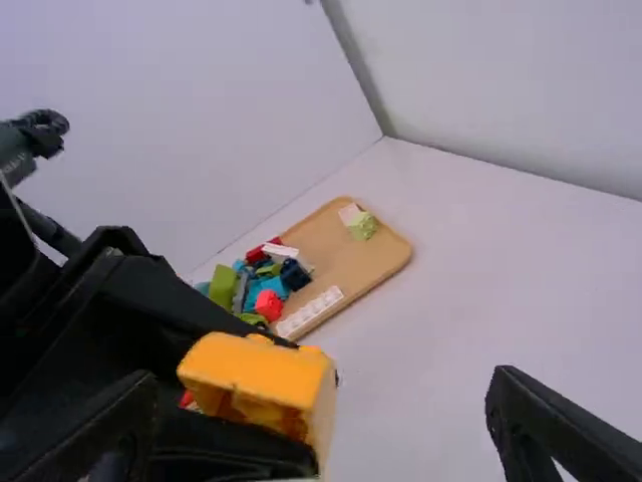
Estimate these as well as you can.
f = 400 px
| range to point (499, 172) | 0.555 m |
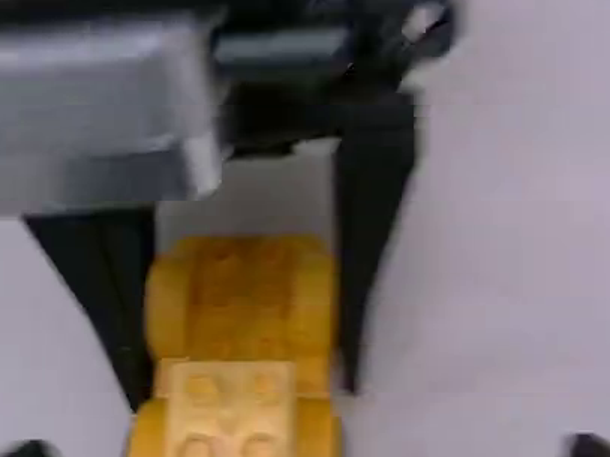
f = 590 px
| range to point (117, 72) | 0.083 m |
